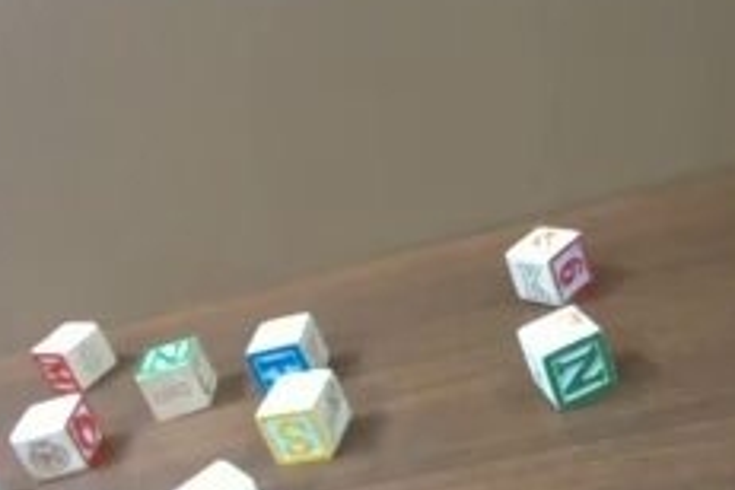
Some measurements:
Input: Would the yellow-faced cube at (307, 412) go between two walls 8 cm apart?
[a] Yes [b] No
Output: a
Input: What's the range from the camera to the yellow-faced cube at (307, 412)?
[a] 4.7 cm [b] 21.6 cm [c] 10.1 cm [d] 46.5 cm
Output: d
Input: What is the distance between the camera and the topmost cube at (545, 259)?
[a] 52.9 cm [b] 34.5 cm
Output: a
